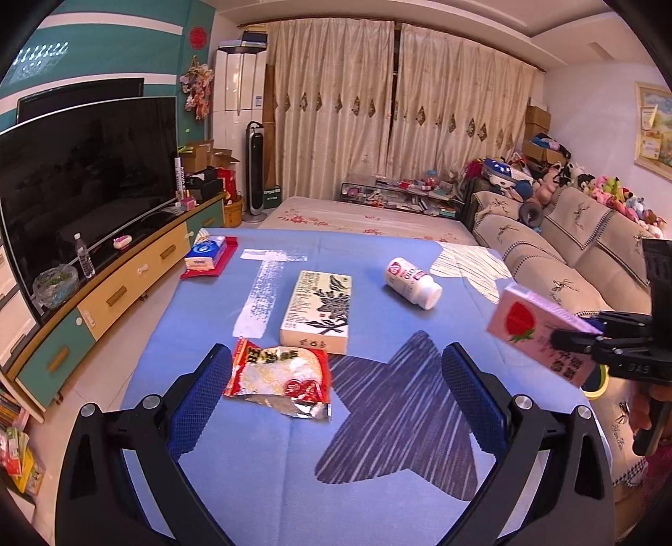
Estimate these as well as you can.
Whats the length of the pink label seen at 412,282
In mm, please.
89
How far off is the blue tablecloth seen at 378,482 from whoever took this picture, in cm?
16.2
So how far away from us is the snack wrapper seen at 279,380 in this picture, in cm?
22.7
